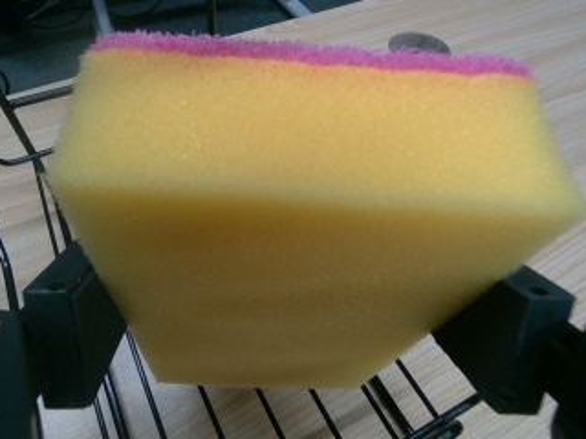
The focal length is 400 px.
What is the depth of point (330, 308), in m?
0.068
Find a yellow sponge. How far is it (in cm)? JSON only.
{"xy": [303, 220], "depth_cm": 4.6}
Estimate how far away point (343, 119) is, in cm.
4.7
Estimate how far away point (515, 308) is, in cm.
6.6
